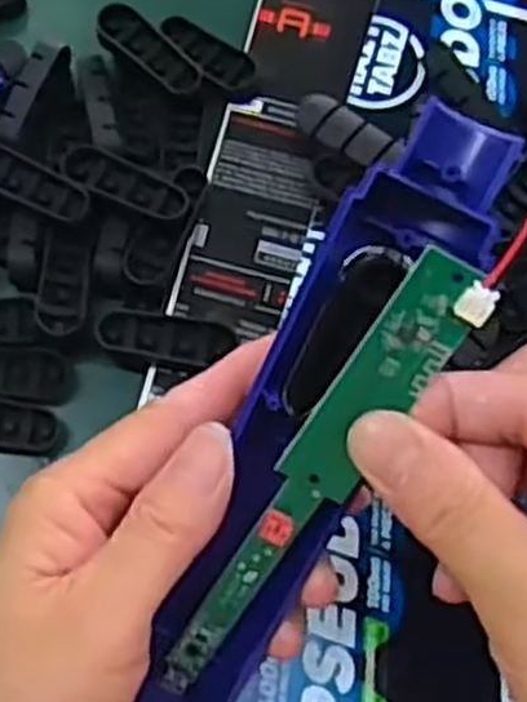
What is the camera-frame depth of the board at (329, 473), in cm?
24.6
